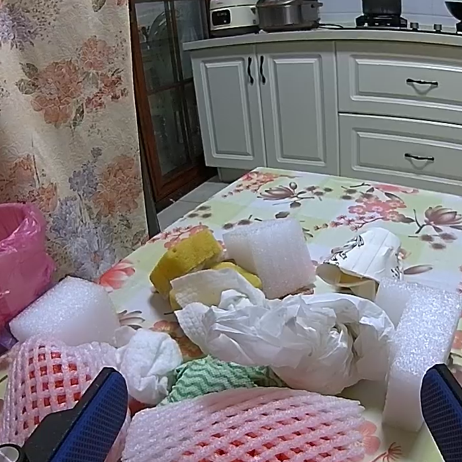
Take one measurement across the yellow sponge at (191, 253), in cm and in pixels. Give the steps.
True span: about 7.0 cm
Endpoints: (152, 284), (214, 237)
Span in the image = sqrt((214 - 152)^2 + (284 - 237)^2) = 78 px
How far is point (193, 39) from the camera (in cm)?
206.4
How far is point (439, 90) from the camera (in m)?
1.422
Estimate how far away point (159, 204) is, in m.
2.022
